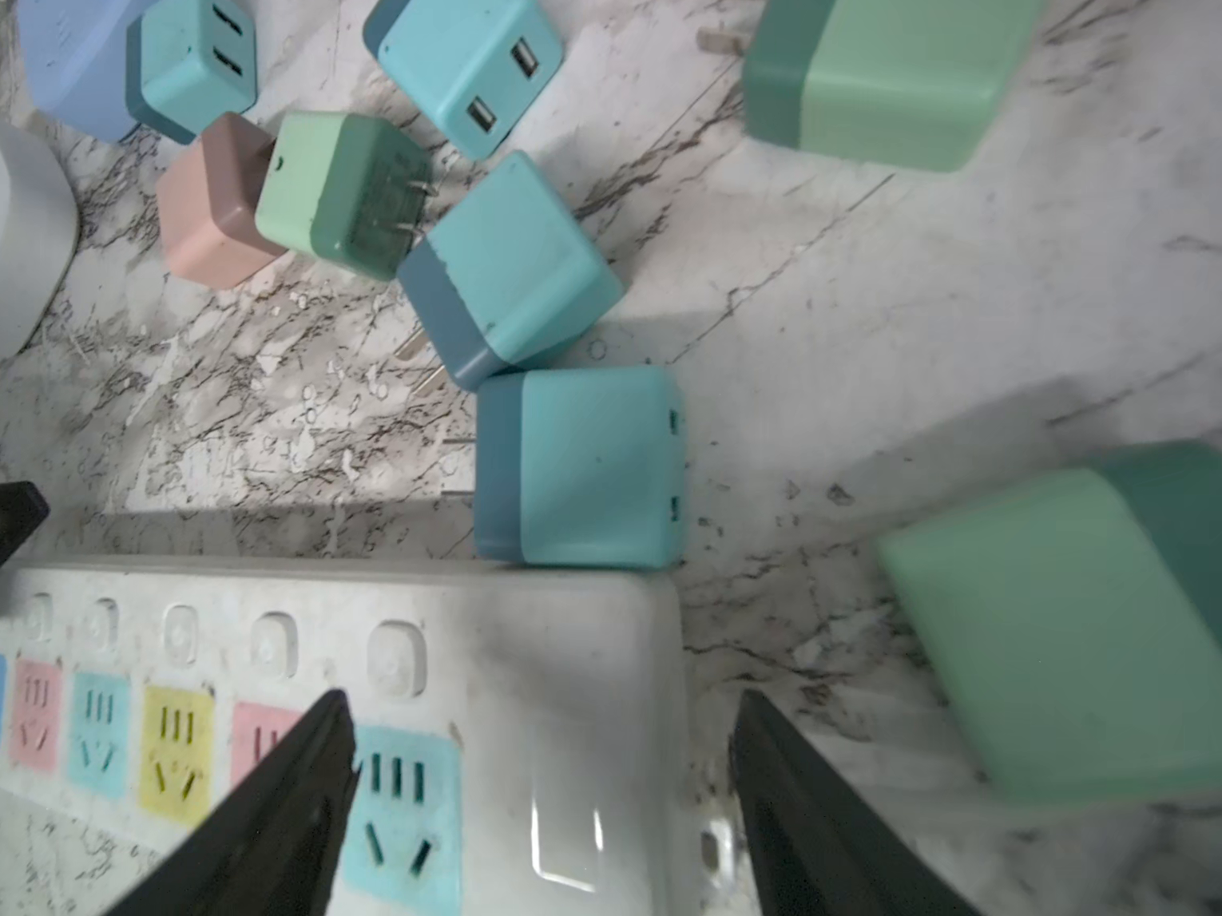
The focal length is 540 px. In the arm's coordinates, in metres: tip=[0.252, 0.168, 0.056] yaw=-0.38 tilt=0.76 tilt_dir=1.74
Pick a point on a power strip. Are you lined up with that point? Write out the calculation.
Power strip: at (552, 623)
Spot straight below the gripper: (560, 708)
Gap right in the picture ~ -0.001 m
Gap up in the picture ~ 0.014 m
Picture right, in the arm's axes = (cos(yaw), sin(yaw)) = (cos(-0.38), sin(-0.38)) = (0.929, -0.371)
Picture up, in the arm's axes = (-sin(yaw), cos(yaw)) = (0.371, 0.929)
Move = gap right * picture right + gap up * picture up = -0.001 * (0.929, -0.371) + 0.014 * (0.371, 0.929) = (0.004, 0.013) m
Goal = tip + move = (0.252, 0.168) + (0.004, 0.013) = (0.256, 0.181) m
Distance to move = sqrt(0.004**2 + 0.013**2) = 0.014 m
Lined up (within 0.02 m)? 0.014 < 0.02, so yes
